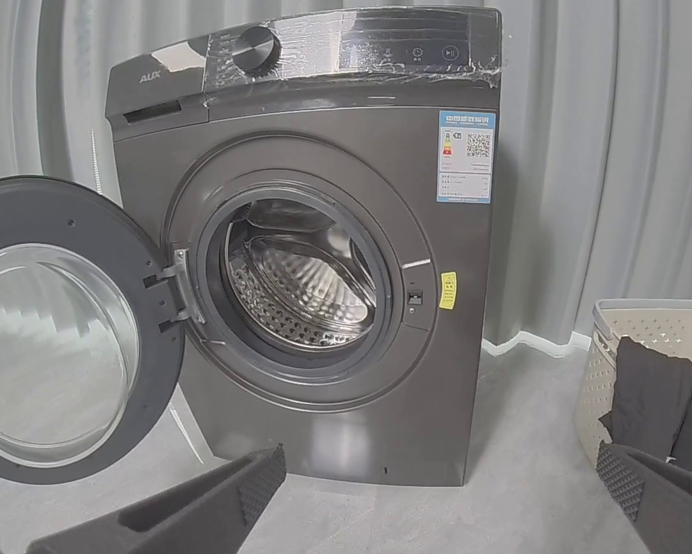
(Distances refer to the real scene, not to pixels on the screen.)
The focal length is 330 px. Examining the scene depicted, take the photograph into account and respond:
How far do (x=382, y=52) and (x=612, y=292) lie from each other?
1053mm

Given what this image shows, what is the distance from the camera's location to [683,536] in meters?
0.035

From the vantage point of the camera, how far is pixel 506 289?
96.3 centimetres

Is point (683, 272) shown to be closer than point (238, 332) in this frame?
No

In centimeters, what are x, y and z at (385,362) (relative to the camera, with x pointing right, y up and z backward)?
(5.9, -13.6, -51.6)

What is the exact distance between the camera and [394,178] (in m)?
0.401

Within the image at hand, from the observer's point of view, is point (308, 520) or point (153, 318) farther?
point (308, 520)

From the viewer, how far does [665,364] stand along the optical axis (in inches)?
14.76

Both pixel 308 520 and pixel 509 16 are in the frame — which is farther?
pixel 509 16

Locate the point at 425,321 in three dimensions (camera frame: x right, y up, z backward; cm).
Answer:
(11.3, -6.4, -46.9)

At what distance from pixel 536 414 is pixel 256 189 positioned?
85.5 cm

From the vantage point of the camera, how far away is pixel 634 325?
0.600 m

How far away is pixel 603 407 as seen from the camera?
20.72 inches

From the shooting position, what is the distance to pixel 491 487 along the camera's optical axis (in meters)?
0.598

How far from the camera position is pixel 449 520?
551 mm

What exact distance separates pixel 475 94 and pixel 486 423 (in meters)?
0.777

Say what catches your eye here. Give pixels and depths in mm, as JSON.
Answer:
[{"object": "steel drum", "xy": [301, 274], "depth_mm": 839}]

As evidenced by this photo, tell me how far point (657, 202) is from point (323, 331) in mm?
1124
